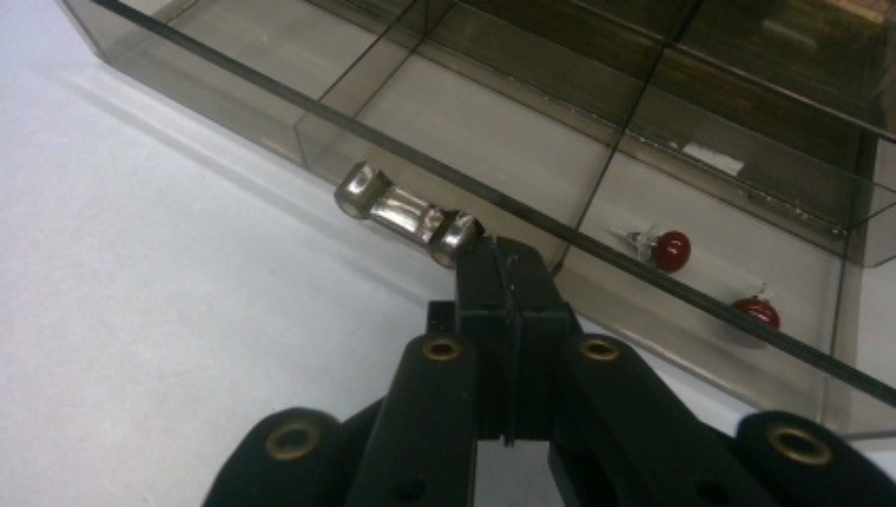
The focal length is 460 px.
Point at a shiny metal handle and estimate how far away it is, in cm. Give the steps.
Position in the image: (370, 199)
Edges: (344, 180), (463, 244)
Size in the image = sqrt((463 - 344)**2 + (244 - 180)**2) = 135 px
Physical size ~ 2.8 cm
Distance = focal length * physical size / size in the image = 460 * 2.8 / 135 = 9.5 cm
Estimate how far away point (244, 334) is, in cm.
10.7
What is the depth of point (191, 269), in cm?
11.4
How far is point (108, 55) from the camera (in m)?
0.13
